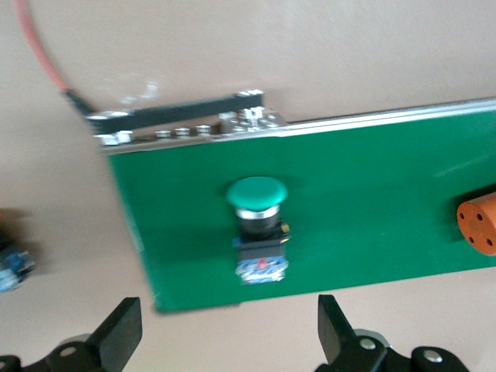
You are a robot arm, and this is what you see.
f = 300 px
A curtain drawn across the picture starting from the right side would cover which first, the green button at 256,194 or the orange cylinder at 476,213? -> the orange cylinder
Suppose a light puff of air blows the orange cylinder at 476,213 slightly toward the camera's right. Do the orange cylinder at 476,213 and the green button at 256,194 end up closer together or further apart? -> further apart
